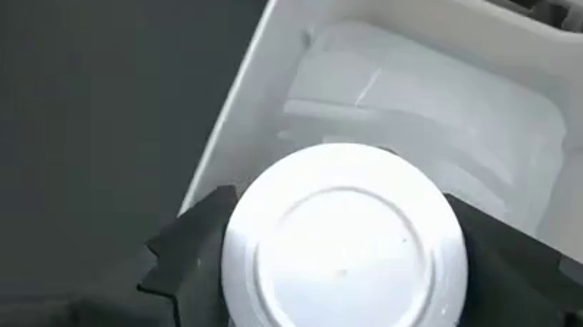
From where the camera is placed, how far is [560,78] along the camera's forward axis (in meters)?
0.177

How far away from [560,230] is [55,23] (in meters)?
0.235

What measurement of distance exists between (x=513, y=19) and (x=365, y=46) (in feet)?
0.209

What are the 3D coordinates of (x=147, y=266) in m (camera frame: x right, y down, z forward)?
(-0.021, 0.015, 0.069)

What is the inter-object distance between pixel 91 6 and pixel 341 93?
12.1cm

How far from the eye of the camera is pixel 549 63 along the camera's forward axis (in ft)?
0.560

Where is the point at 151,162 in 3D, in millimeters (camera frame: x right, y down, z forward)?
(-62, -1, 206)

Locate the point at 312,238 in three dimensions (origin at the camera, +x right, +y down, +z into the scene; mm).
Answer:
(4, 13, 82)

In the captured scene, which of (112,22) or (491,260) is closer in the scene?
(491,260)

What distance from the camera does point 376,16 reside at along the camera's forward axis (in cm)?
18.6

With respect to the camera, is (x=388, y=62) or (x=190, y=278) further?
(x=388, y=62)

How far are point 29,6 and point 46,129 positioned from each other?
0.058 metres

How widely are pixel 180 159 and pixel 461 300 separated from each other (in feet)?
0.489

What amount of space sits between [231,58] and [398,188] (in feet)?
0.466

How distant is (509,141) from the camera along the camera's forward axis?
0.646 feet

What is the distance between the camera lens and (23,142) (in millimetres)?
207

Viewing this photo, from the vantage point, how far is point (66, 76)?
0.680 ft

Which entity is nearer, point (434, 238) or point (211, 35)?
point (434, 238)

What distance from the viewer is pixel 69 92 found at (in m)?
0.207

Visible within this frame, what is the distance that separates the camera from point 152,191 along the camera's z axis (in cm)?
20.6

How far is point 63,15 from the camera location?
20.8cm
